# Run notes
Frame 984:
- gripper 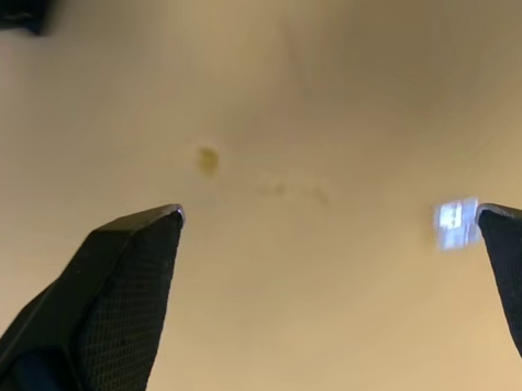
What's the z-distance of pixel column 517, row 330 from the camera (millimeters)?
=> 84
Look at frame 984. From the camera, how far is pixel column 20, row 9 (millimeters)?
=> 166
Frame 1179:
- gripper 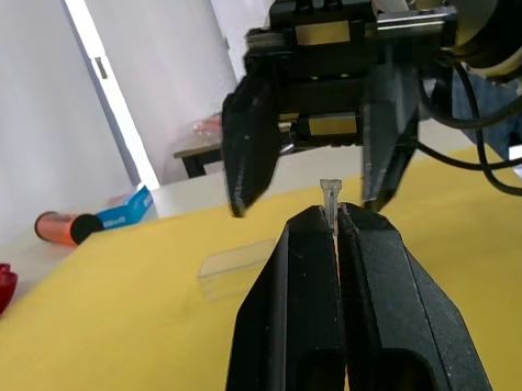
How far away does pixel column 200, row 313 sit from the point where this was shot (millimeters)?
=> 333
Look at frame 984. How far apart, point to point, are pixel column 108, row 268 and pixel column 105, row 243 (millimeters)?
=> 7
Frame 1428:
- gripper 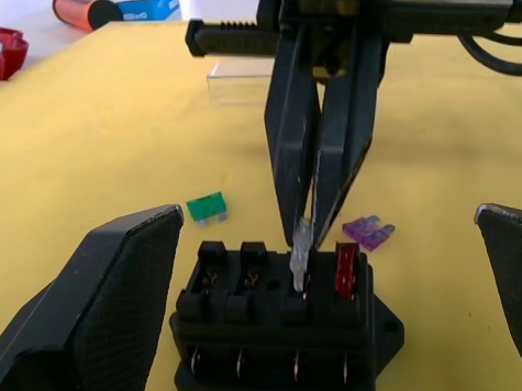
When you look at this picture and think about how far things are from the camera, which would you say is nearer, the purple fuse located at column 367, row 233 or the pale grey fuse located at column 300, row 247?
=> pale grey fuse
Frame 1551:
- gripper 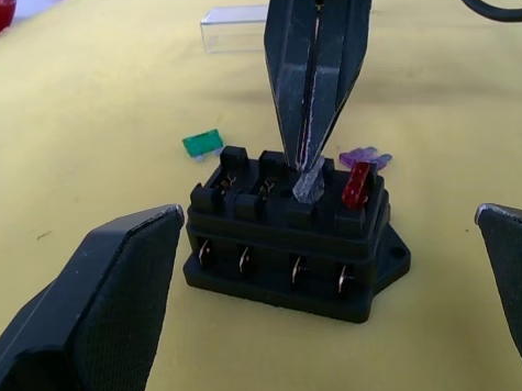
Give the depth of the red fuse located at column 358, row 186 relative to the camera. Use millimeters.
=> 129
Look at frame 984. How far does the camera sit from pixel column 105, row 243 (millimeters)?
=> 72
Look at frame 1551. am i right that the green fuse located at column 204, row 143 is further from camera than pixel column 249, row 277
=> yes
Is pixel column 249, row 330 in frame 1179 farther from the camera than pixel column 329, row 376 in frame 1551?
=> no
